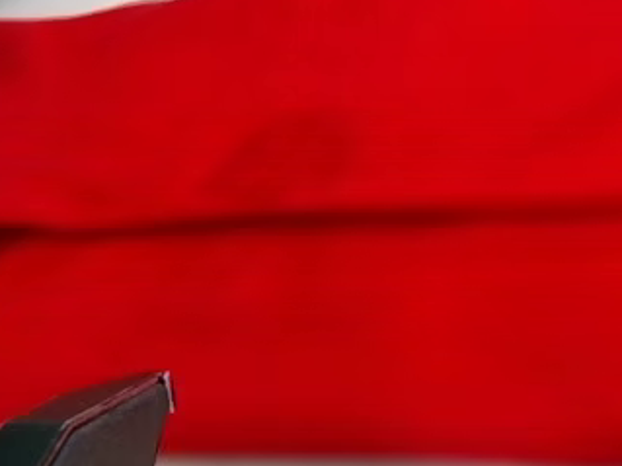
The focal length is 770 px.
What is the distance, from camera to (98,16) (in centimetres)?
29.1

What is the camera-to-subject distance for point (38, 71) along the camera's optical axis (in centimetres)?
28.2

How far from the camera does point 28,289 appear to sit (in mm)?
230

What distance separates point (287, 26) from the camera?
0.820ft

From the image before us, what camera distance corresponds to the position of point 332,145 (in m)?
0.21

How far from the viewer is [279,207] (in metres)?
0.20

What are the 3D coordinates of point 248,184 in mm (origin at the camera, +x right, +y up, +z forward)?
(-16, 13, 215)

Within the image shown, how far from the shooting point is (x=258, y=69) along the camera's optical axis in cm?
24.3

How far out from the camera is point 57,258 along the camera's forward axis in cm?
23.2

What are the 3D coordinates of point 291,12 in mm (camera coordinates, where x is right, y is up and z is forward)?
(-5, 69, 253)

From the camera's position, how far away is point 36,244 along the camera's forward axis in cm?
23.9
